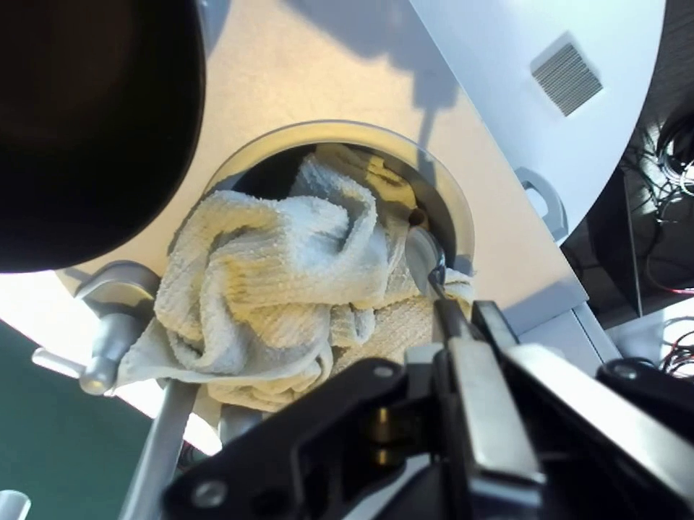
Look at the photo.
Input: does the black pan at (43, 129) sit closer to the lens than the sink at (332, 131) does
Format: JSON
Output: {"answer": true}
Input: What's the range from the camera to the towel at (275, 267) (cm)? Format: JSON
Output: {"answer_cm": 25.6}
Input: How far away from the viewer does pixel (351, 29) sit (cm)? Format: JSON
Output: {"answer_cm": 24.5}
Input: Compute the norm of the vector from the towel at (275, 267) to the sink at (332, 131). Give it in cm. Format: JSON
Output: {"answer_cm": 7.6}
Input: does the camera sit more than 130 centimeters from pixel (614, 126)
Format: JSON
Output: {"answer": false}
